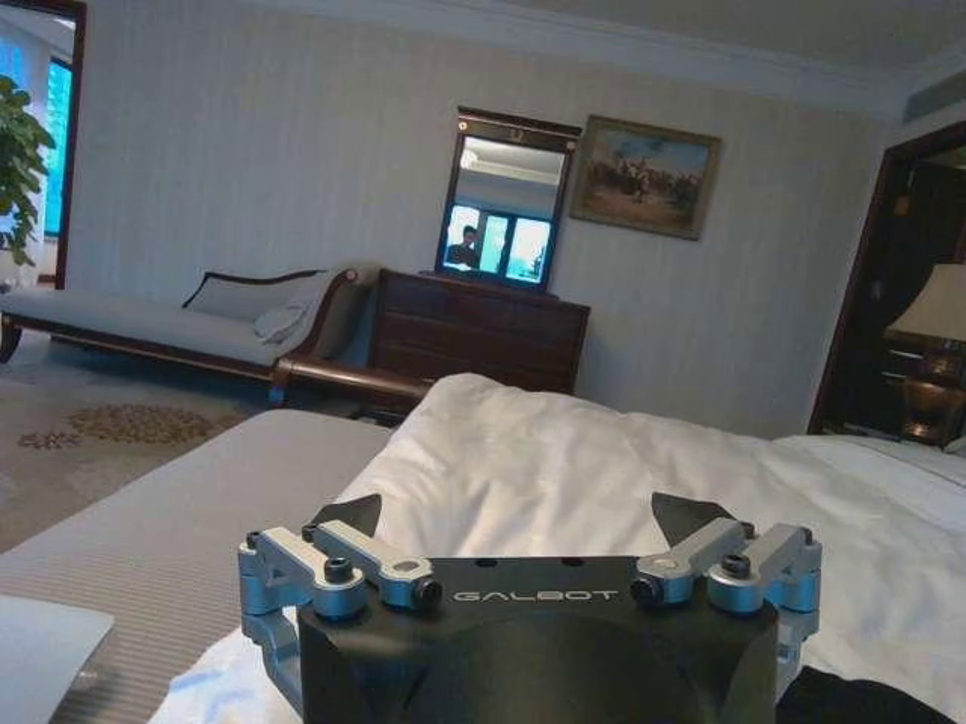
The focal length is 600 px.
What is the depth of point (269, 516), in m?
1.063
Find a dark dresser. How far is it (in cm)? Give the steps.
Location: (441, 325)
Edge pixels: (376, 319), (581, 348)
Apparent size = √((581 − 376)² + (348 − 319)²) = 207 px
Physical size ≈ 113.4 cm
Distance = focal length × physical size / apparent size = 600 × 113.4 / 207 = 328.7 cm
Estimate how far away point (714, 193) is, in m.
3.568
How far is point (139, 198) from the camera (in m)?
3.726
